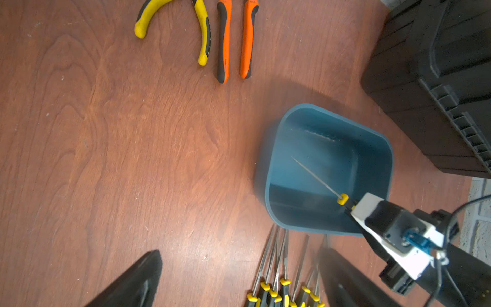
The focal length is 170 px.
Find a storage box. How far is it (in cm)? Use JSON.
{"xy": [326, 148], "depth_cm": 33.5}
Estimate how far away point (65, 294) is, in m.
0.211
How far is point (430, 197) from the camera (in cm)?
47.2
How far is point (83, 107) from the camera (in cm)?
20.9
